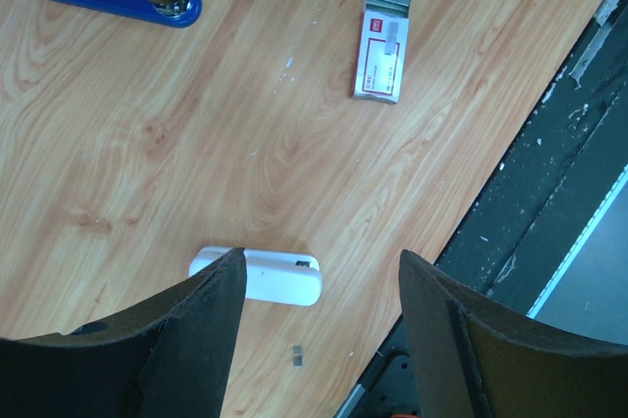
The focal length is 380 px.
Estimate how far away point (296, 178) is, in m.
0.330
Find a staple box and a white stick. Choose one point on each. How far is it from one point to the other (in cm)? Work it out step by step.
Staple box: pixel (381, 48), depth: about 30.8 cm
White stick: pixel (267, 277), depth: about 29.2 cm
Difference in the image plane: about 20.6 cm
Depth difference = 30.8 - 29.2 = 1.6 cm
Total distance = sqrt(difference in the image plane^2 + depth difference^2) = sqrt(20.6^2 + 1.6^2) = 20.7 cm
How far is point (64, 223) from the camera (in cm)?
30.6
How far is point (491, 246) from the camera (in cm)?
37.0
